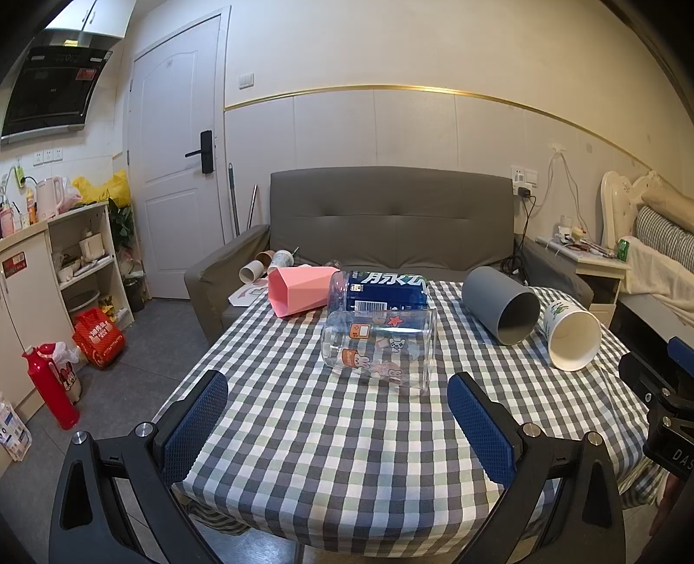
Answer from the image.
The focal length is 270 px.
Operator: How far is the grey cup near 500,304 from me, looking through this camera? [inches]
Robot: 10.2 inches.
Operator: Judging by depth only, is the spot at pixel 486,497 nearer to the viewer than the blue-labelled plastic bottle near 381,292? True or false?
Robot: True.
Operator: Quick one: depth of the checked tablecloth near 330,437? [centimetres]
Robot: 18.2 centimetres.
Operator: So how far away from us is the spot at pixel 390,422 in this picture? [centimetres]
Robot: 19.3 centimetres.
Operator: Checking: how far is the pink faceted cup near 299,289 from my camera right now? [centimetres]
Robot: 33.0 centimetres.
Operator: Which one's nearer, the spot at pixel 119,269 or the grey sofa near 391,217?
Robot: The grey sofa near 391,217.
